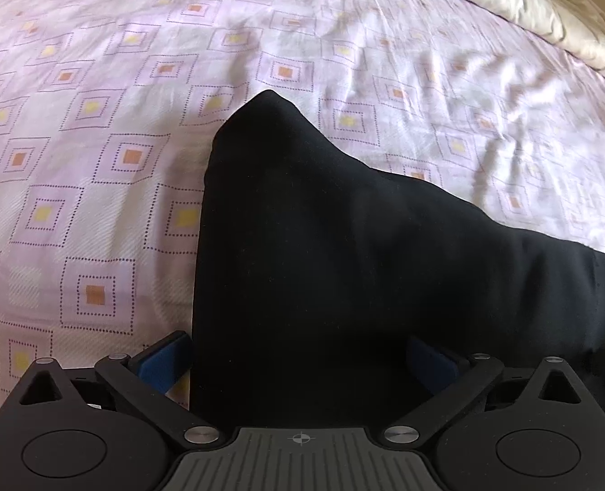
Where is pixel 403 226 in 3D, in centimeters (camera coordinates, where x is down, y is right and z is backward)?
(-0.9, 4.6, -15.0)

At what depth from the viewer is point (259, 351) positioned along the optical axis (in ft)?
0.422

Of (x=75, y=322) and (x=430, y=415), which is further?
(x=75, y=322)

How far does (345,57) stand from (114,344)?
0.843 ft

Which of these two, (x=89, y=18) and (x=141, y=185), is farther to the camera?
(x=89, y=18)

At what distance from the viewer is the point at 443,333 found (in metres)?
0.138

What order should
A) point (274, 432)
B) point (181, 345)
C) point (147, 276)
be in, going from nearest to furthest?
point (274, 432) < point (181, 345) < point (147, 276)

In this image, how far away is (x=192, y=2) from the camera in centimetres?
24.9

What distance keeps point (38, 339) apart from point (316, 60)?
259 millimetres

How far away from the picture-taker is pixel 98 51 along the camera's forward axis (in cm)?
20.5

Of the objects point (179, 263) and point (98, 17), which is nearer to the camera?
point (179, 263)

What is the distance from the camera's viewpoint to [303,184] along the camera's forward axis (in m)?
0.149

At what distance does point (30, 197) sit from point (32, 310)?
69mm

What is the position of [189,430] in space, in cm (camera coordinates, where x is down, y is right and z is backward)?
(3.9, -2.4, -6.0)

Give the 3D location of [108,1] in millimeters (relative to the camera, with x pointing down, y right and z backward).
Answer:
(-265, -207, -245)

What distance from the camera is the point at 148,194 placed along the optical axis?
16.3 centimetres

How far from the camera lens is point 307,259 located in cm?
13.9

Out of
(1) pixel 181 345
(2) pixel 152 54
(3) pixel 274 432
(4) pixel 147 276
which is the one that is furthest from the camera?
(2) pixel 152 54

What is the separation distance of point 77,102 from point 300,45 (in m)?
0.176

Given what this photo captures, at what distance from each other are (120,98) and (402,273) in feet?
0.672

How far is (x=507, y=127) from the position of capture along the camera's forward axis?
0.261m

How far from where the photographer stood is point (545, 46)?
1.499ft

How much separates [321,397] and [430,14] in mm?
462
